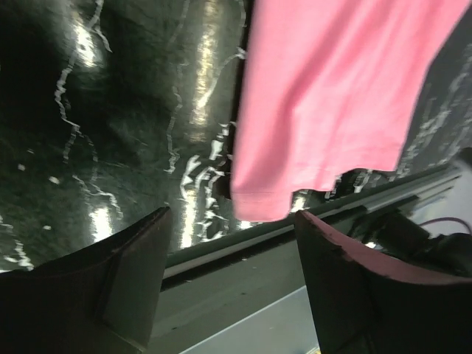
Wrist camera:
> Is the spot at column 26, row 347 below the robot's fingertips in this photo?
yes
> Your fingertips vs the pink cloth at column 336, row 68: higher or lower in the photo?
lower
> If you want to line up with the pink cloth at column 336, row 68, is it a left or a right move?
right
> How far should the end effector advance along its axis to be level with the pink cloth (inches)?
4
